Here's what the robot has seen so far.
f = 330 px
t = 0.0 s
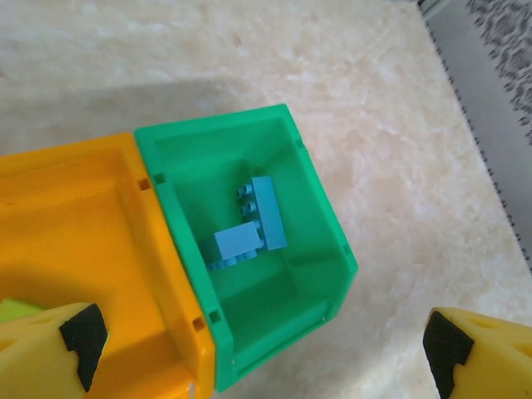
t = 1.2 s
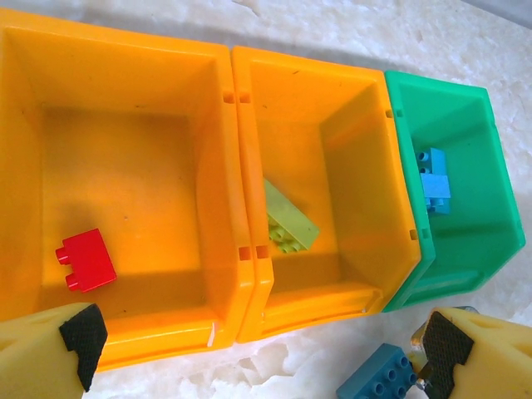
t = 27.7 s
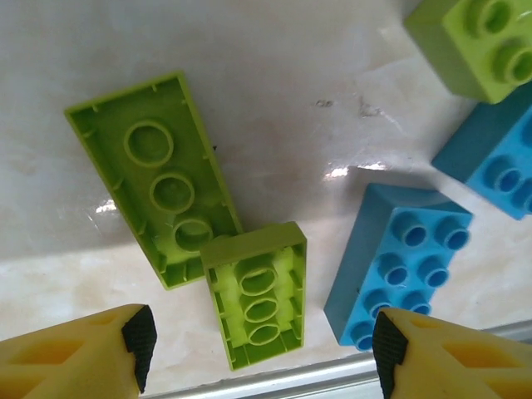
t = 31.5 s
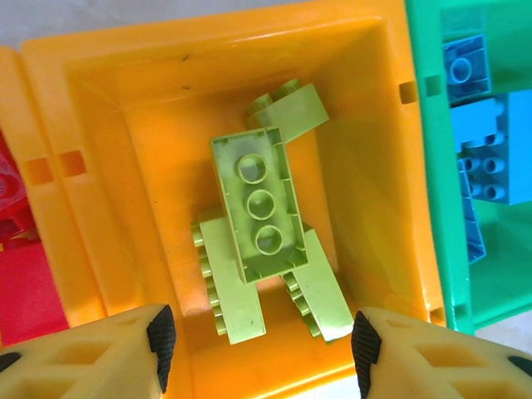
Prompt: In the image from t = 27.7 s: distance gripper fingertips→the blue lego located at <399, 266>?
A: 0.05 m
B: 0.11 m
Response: A

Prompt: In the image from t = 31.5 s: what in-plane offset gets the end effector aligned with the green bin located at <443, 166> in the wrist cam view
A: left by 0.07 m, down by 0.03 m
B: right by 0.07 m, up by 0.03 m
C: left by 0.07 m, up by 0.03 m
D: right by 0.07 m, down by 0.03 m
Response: B

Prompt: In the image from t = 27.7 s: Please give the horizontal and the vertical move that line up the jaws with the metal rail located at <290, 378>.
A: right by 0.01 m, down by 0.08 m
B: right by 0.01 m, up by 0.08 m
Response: A

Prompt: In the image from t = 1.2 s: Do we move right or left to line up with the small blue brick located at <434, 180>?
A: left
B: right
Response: B

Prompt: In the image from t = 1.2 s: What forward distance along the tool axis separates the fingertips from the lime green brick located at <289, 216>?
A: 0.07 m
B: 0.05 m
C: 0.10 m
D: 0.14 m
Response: D

